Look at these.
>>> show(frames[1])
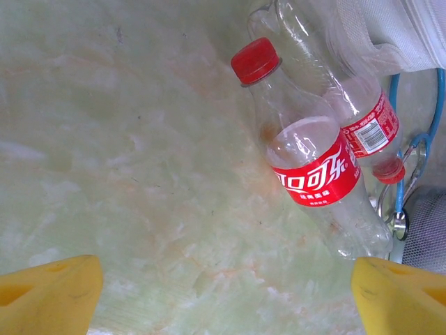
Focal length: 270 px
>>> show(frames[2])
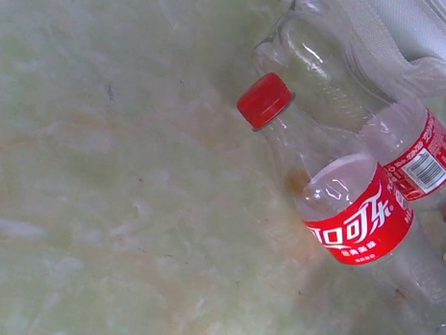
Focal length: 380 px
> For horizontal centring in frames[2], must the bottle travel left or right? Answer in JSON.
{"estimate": "left"}
